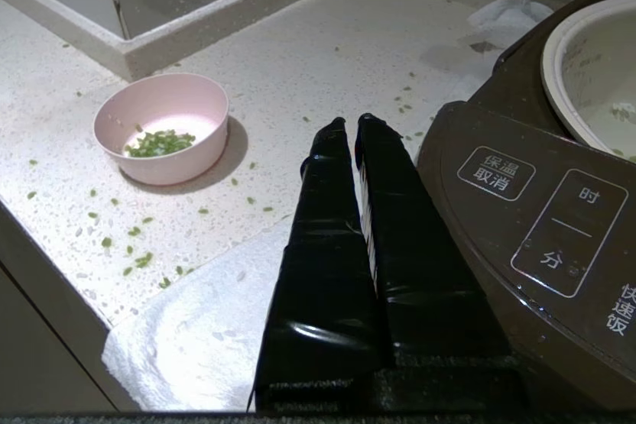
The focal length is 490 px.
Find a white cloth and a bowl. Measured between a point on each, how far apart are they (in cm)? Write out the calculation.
White cloth: at (180, 353), depth ≈ 31.3 cm
Bowl: at (173, 101), depth ≈ 47.7 cm
Offset in the image plane ≈ 18.8 cm
Depth offset = 47.7 - 31.3 = 16.4 cm
Total distance = √(offset in the image plane² + depth offset²) = √(18.8² + 16.4²) = 24.9 cm
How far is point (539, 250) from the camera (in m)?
0.144
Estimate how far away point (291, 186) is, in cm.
42.4
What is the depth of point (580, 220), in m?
0.149
